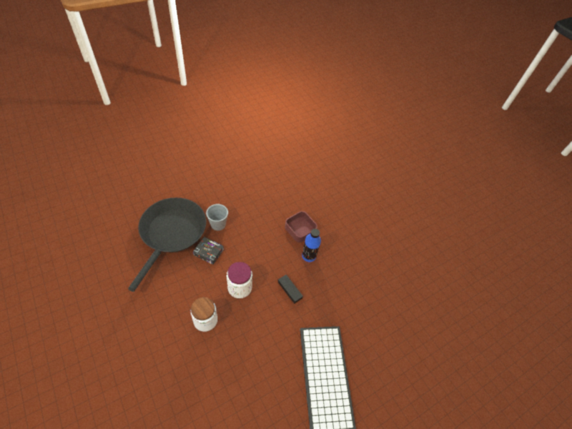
### Depth reading at the jar at x=239, y=279, in m?
approximately 1.20 meters

### Depth reading at the cup at x=217, y=215, in m?
approximately 1.45 meters

### Depth reading at the keyboard at x=326, y=379, in m?
approximately 1.14 meters

### Depth reading at the spot at pixel x=209, y=259, in m?
approximately 1.33 meters

### Depth reading at the spot at pixel x=50, y=342, in m?
approximately 1.15 meters

### Depth reading at the block at x=289, y=289, in m?
approximately 1.30 meters

### 0.92 meters: is the spot at pixel x=175, y=90 farther than that from the camera? Write 1 for yes and 0 for no.
1

### Determine the additional camera distance of the spot at pixel x=75, y=74 over the spot at pixel x=164, y=233. Answer in m.
approximately 0.51 meters

